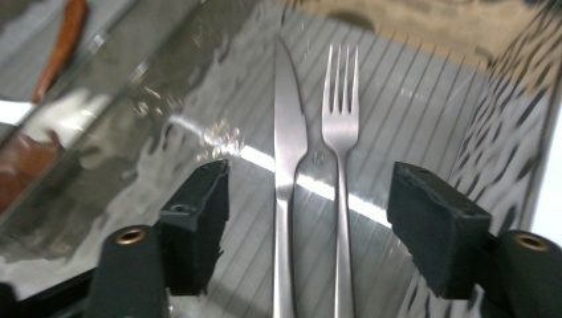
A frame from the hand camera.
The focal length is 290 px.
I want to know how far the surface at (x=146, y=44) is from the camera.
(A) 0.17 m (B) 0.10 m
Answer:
(A) 0.17 m
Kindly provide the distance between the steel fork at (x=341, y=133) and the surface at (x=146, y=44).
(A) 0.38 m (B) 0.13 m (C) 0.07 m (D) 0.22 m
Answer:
(B) 0.13 m
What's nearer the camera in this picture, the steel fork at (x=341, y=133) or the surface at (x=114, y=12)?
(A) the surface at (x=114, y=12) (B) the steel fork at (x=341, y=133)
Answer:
(B) the steel fork at (x=341, y=133)
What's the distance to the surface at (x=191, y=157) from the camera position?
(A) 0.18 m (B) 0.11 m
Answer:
(A) 0.18 m
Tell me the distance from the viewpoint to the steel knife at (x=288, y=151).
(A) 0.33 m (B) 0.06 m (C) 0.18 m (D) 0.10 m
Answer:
(C) 0.18 m
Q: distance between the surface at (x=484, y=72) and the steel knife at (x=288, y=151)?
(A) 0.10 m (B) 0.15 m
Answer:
(B) 0.15 m
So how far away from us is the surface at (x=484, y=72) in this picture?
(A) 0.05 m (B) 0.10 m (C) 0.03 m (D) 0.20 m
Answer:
(D) 0.20 m
